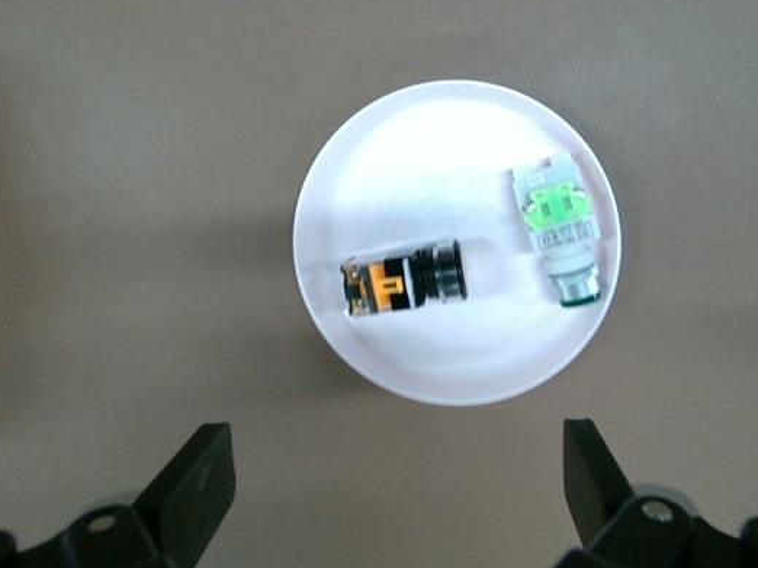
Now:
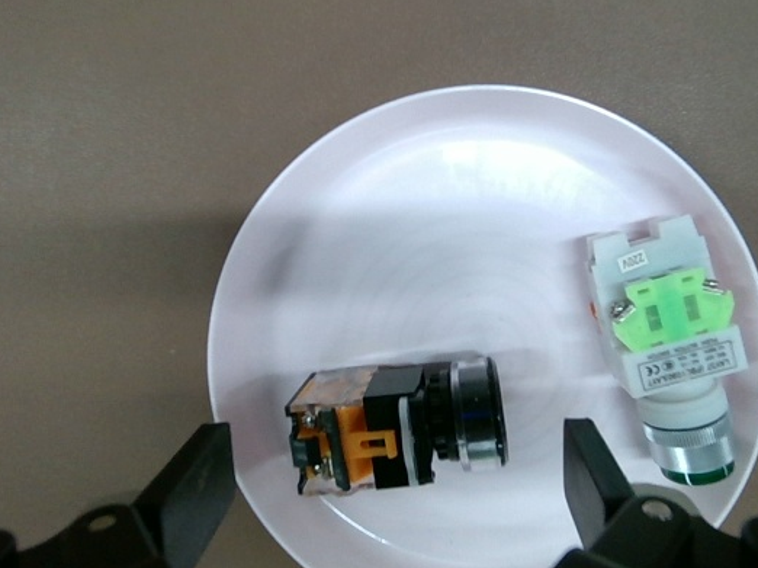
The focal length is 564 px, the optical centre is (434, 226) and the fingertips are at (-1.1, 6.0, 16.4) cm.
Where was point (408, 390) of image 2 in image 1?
[408, 255]
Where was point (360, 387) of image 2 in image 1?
[382, 257]
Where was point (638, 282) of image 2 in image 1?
[537, 190]
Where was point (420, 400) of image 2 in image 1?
[415, 260]
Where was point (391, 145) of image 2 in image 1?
[392, 119]
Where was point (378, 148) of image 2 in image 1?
[385, 121]
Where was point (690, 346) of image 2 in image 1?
[567, 225]
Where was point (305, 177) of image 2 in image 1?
[342, 142]
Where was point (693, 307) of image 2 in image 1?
[568, 203]
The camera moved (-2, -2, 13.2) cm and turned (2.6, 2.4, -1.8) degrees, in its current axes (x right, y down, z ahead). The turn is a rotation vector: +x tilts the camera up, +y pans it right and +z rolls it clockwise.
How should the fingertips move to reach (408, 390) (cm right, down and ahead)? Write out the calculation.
Same point in image 1: (408, 255)
Lens distortion: small
Without the rotation = (408, 255) rotated by (-2.6, -2.4, 1.8) degrees = (383, 280)
Shift in y = 280 - 390 = -110 px
Pixels from centre = 280 - 226 = 54 px
Depth = (focal length · move down - pixels from centre · move ahead) / shift = (564 · (-2) - 54 · 13.2) / (-110) = (-1128 - 712.8) / (-110) = -1840.8 / (-110) = 16.7 cm
Right of the camera = (x - centre x) · depth / focal length = (408 - 434) · 16.7 / 564 = -0.8 cm
Down from the camera = (y - centre y) · depth / focal length = (390 - 226) · 16.7 / 564 = 4.9 cm
From the fingertips = (right, down, depth) - fingertips = (-0.8, 4.9, 16.7) - (-1.1, 6.0, 16.4) = (0.3, -1.1, 0.3) cm
If I closed now, would that point be between the fingertips? maybe
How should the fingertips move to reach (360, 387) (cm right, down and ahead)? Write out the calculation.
Same point in image 1: (382, 257)
Lens distortion: small
Without the rotation = (382, 257) rotated by (-2.6, -2.4, 1.8) degrees = (356, 281)
Shift in y = 281 - 387 = -106 px
Pixels from centre = 281 - 226 = 55 px
Depth = (focal length · move down - pixels from centre · move ahead) / shift = (564 · (-2) - 55 · 13.2) / (-106) = (-1128 - 726) / (-106) = -1854 / (-106) = 17.5 cm
Right of the camera = (x - centre x) · depth / focal length = (360 - 434) · 17.5 / 564 = -2.3 cm
Down from the camera = (y - centre y) · depth / focal length = (387 - 226) · 17.5 / 564 = 5.0 cm
From the fingertips = (right, down, depth) - fingertips = (-2.3, 5.0, 17.5) - (-1.1, 6.0, 16.4) = (-1.2, -1.0, 1.1) cm
If I closed now, would that point be between the fingertips? maybe
